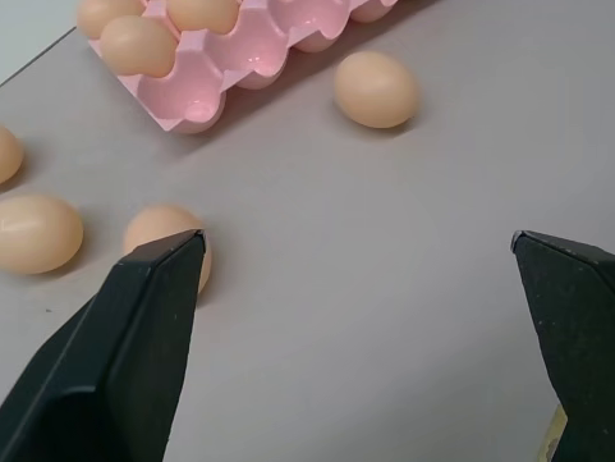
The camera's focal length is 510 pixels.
> Which one's nearer, the spot at pixel x=592, y=370 or the loose eggs seen at x=28, y=233?
The spot at pixel x=592, y=370
> For the spot at pixel x=522, y=262 and the spot at pixel x=538, y=222, whose distance to the camera is larger?
The spot at pixel x=538, y=222
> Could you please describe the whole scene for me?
Several light brown eggs are on a grey surface, some lying loose and others sitting in a pink holder at the top. Two dark gripper fingers reach in from the lower left and the right side of the view.
> Would you say the spot at pixel x=14, y=54 lies more than 75 cm from where the camera is?
No
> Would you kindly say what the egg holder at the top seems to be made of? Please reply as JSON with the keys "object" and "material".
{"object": "egg holder", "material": "plastic"}
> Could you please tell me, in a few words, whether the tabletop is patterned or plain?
Plain, with no obvious pattern.
> Is it the case that the spot at pixel x=142, y=156 lies farther from the camera than the spot at pixel x=377, y=239?
Yes
